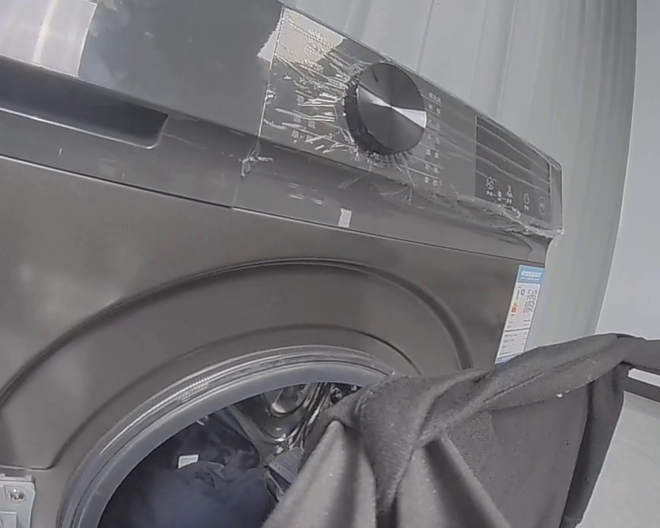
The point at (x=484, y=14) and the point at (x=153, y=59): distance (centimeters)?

124.2

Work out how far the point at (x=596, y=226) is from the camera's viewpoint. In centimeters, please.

183.4

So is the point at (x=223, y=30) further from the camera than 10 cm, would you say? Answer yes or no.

Yes

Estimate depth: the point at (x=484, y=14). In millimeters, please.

1018

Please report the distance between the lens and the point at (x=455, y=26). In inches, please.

37.8

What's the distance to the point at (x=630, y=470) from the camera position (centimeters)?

116.3

